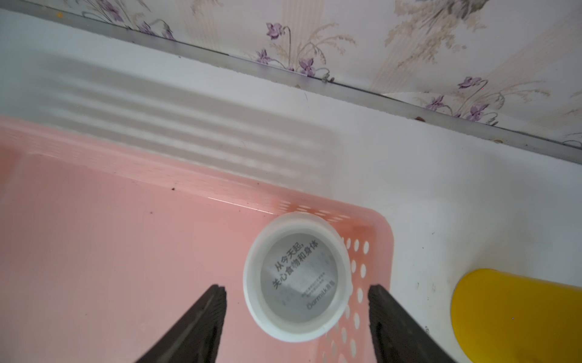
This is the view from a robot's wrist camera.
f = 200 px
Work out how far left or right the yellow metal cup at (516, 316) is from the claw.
Right by 17.0 centimeters.
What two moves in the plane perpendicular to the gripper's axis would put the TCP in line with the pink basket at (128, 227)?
Left by 15.7 centimeters and down by 3.6 centimeters.
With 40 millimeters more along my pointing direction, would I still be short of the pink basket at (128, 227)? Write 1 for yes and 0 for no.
1
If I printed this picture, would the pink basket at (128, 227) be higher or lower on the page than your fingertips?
Higher.
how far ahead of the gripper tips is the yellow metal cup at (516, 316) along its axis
Approx. 3.4 centimeters.
